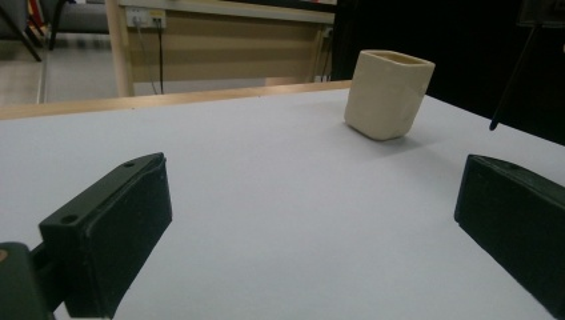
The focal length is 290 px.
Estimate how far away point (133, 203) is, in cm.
7.2
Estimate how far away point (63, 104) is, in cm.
40.6
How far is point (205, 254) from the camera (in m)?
0.205
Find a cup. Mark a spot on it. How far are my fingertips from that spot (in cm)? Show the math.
Where the fingertips would meet: at (308, 176), depth ≈ 11.2 cm
Cup: at (393, 74), depth ≈ 35.4 cm
Forward = object depth − fingertip depth = 35.4 − 11.2 = 24.2 cm
Right of the fingertips ≈ 12.8 cm
Down from the fingertips ≈ -11.2 cm
Total distance = √(forward² + right² + down²) = √(24.2² + 12.8² + (-11.2)²) = 29.6 cm
